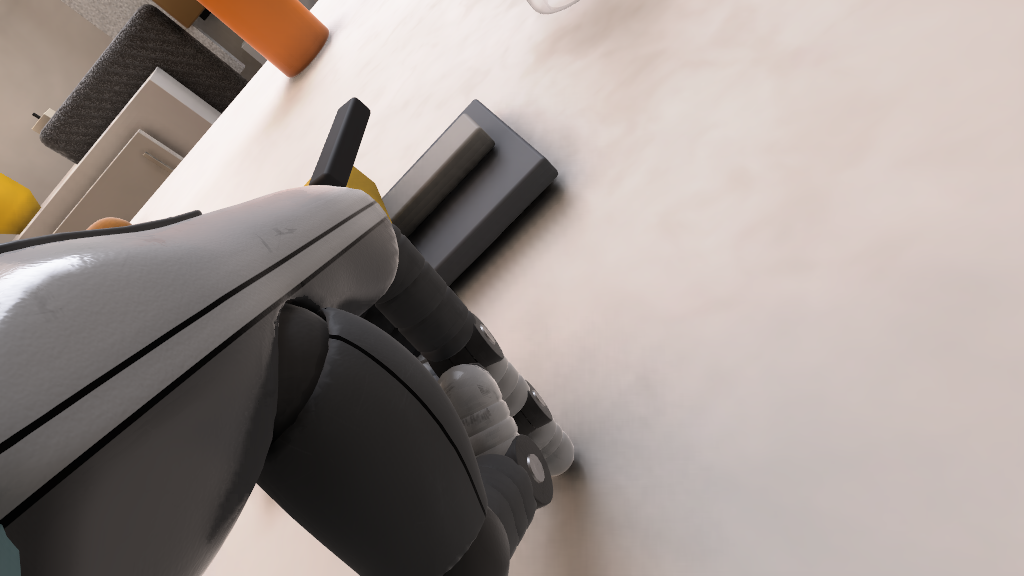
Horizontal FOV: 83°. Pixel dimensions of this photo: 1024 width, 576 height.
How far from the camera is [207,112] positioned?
1.602 meters

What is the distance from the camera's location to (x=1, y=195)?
64.73 inches

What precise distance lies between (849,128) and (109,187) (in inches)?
70.47

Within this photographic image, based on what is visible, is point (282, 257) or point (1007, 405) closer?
point (282, 257)

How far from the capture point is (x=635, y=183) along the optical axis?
0.222 metres

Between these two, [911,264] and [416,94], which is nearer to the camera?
[911,264]

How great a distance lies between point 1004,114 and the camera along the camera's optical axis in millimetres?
146

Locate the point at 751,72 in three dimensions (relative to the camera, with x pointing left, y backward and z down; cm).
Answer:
(-8.8, -21.3, -7.9)

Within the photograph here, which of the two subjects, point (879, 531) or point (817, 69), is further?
point (817, 69)

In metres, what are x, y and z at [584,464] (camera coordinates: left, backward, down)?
(-0.022, -0.172, 0.052)

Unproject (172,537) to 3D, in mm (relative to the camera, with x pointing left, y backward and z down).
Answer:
(35, -60, 26)

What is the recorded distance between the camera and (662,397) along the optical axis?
0.546 feet

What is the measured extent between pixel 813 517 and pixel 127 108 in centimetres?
178.1

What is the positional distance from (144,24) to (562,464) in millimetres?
1830

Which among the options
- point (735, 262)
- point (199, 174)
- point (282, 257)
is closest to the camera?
point (282, 257)

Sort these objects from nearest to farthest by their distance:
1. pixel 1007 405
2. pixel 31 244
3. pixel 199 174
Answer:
pixel 31 244 → pixel 1007 405 → pixel 199 174

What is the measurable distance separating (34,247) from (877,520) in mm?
150

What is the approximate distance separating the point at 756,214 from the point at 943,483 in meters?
0.089

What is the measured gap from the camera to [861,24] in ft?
0.627

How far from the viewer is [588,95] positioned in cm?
27.8

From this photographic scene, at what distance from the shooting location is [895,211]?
0.151 metres

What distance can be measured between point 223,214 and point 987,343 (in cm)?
15.3

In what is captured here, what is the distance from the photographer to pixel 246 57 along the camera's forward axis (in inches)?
93.61
